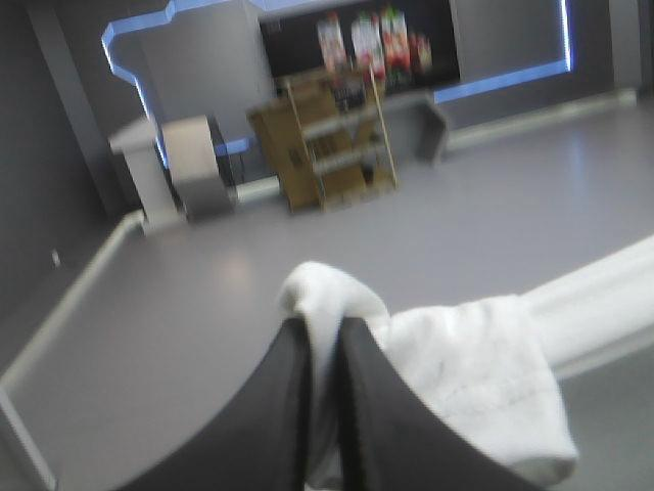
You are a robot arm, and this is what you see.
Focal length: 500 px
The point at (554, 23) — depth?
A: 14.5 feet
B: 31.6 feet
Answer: A
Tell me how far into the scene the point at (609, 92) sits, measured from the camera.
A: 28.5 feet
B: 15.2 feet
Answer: B
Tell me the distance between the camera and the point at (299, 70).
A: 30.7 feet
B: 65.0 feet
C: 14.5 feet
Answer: C
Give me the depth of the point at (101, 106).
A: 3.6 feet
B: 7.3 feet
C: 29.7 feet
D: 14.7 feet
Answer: D
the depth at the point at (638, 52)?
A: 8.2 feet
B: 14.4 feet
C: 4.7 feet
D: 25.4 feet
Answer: B
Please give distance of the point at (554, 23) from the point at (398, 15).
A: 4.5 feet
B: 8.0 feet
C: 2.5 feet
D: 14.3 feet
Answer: A
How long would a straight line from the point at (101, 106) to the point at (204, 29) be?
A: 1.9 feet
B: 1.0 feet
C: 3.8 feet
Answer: C
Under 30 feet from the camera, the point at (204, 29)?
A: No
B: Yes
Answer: B
